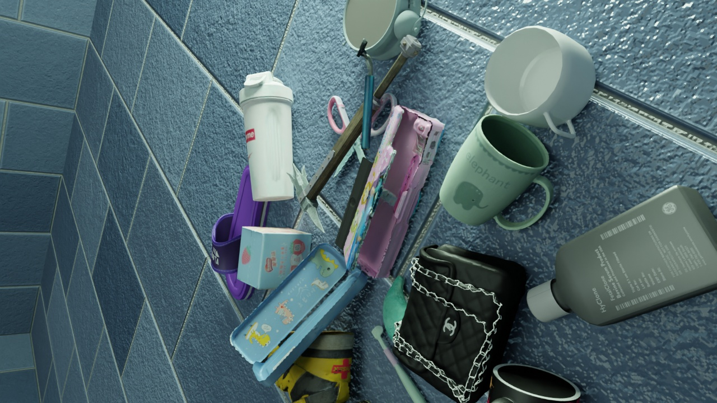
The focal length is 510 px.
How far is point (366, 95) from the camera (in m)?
0.68
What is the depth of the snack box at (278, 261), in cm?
86.3
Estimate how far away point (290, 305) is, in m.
0.73
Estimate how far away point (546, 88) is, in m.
0.48
